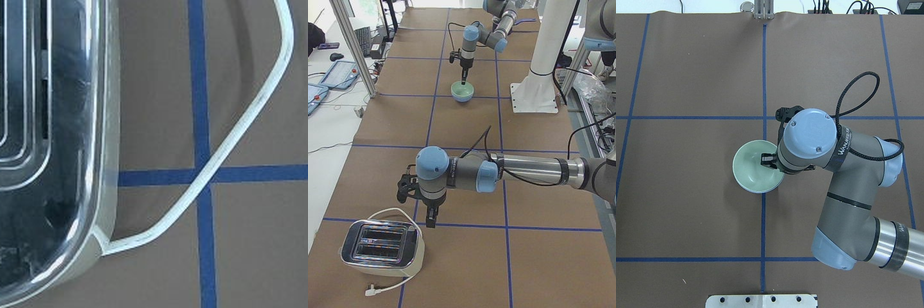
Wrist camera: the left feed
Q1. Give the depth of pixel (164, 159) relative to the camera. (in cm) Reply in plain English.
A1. In this image, the depth of pixel (164, 159) is roughly 39.9 centimeters.

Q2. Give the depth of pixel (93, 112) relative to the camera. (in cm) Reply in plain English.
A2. The range from the camera to pixel (93, 112) is 21.7 centimeters.

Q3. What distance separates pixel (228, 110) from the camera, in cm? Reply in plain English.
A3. The camera sees pixel (228, 110) at a depth of 40.4 centimeters.

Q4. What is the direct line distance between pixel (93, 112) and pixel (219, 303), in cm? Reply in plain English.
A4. The distance of pixel (93, 112) from pixel (219, 303) is about 21.0 centimeters.

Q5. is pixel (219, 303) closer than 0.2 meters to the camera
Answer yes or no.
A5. no

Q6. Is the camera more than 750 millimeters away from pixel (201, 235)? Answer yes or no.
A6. no

